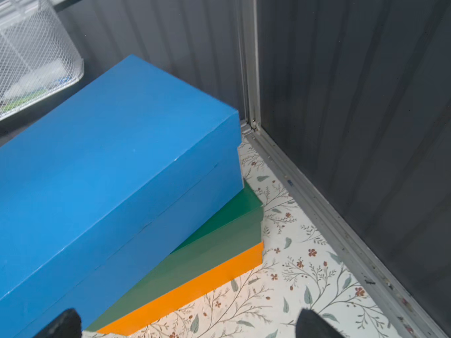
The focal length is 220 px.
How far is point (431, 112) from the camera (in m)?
0.258
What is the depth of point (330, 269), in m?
0.449
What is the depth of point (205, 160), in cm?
22.9
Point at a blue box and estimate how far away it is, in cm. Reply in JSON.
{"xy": [66, 214], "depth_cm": 20.9}
